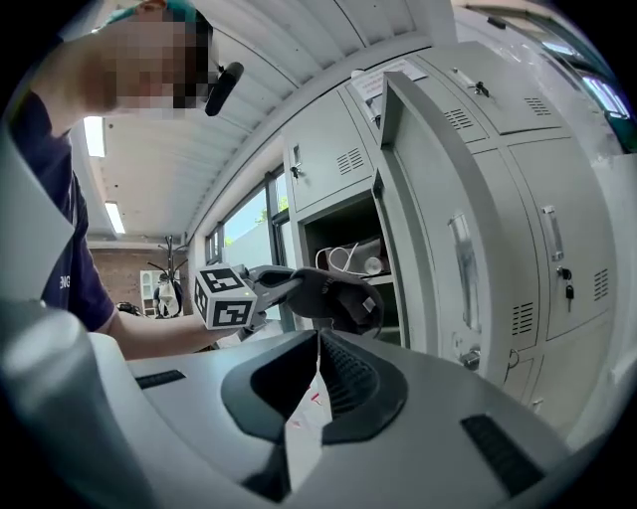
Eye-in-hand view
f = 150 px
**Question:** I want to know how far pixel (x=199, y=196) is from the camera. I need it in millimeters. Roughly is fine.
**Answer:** 2179

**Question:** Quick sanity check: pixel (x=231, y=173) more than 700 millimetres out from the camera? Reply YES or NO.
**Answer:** YES.

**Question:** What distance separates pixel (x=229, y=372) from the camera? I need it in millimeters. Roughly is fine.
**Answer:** 45

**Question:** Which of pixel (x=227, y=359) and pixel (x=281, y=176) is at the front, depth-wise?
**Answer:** pixel (x=227, y=359)

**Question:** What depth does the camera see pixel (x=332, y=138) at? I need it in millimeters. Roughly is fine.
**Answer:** 388

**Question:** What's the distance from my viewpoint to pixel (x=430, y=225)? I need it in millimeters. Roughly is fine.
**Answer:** 142

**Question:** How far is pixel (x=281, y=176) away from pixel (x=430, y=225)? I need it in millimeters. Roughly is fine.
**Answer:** 1937

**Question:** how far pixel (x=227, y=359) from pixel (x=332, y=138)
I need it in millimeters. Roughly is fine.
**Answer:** 529

